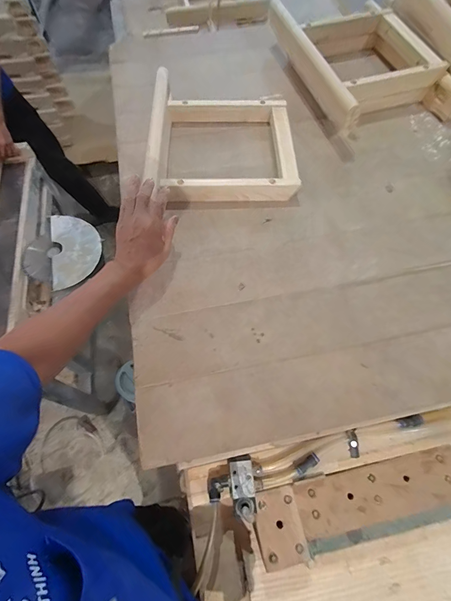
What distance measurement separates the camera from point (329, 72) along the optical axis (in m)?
0.75

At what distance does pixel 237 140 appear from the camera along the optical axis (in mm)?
767

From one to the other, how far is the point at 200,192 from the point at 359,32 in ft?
2.43

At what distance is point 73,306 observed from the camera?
452 millimetres

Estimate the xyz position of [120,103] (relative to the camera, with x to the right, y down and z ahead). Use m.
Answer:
(-0.279, -0.524, 0.841)

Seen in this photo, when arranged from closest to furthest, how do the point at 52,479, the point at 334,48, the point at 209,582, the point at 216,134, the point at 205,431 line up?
the point at 205,431, the point at 209,582, the point at 216,134, the point at 334,48, the point at 52,479

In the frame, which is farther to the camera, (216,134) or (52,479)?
(52,479)

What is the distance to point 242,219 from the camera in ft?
2.21

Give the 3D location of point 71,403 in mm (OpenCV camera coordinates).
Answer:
(-570, 380, 1171)

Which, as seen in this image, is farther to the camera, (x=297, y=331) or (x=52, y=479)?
(x=52, y=479)

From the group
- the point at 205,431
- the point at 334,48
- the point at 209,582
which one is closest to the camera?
the point at 205,431

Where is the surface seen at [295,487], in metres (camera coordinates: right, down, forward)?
(0.113, 0.305, 0.514)

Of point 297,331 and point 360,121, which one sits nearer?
point 297,331

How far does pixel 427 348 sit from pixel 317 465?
26.9cm

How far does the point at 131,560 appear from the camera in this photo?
0.37 meters

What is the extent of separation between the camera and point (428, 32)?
0.84 meters

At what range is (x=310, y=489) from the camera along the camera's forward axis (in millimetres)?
518

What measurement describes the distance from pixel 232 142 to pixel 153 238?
390 mm

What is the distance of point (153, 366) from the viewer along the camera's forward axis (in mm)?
528

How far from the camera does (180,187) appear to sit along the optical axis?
25.86 inches

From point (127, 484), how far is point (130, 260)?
1182 millimetres

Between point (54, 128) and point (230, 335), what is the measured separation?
6.922 ft

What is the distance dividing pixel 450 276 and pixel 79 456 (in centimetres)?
151.6
